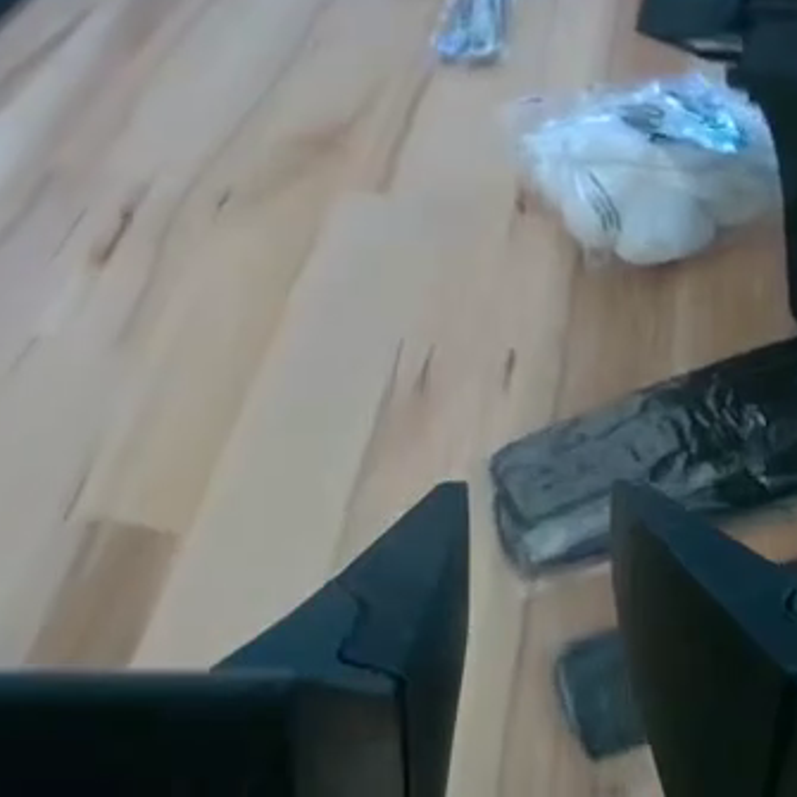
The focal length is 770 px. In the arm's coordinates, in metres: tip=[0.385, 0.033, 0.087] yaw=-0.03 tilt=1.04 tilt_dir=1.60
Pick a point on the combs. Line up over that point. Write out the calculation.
Combs: at (726, 438)
Spot straight below the gripper: (563, 709)
Gap right in the picture: about 0.051 m
Gap up in the picture: about 0.071 m
Picture right, in the arm's axes = (cos(yaw), sin(yaw)) = (cos(-0.03), sin(-0.03)) = (1.000, -0.030)
Picture up, in the arm's axes = (-sin(yaw), cos(yaw)) = (0.030, 1.000)
Move = gap right * picture right + gap up * picture up = 0.051 * (1.000, -0.030) + 0.071 * (0.030, 1.000) = (0.053, 0.069) m
Target = tip + move = (0.385, 0.033) + (0.053, 0.069) = (0.438, 0.102) m
Length of the move = sqrt(0.053^2 + 0.069^2) = 0.087 m
Lined up already (within 0.02 m)? 0.087 >= 0.02, so no
